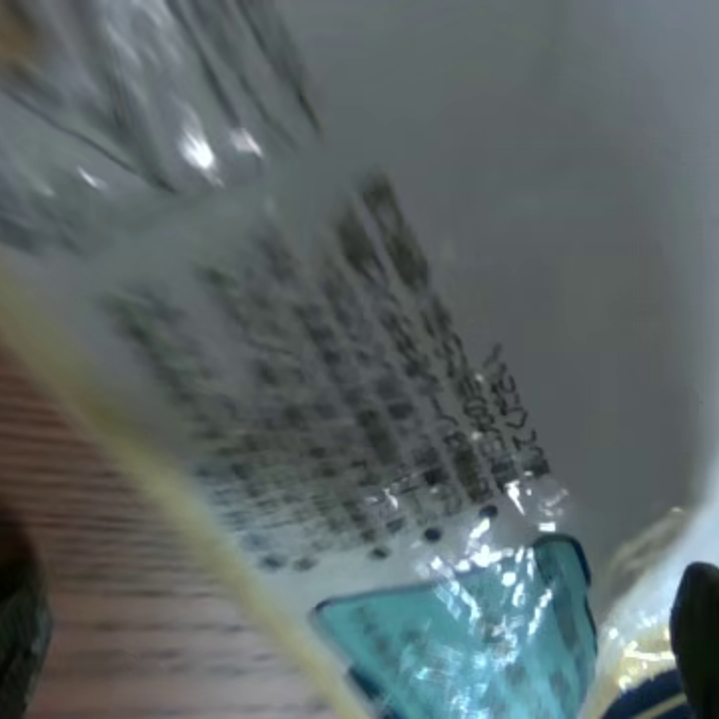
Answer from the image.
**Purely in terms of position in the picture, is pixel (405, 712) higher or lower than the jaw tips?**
lower

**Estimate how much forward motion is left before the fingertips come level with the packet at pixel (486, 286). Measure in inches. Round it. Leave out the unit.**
1

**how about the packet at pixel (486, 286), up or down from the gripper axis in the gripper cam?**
up

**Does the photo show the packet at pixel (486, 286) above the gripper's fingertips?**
yes

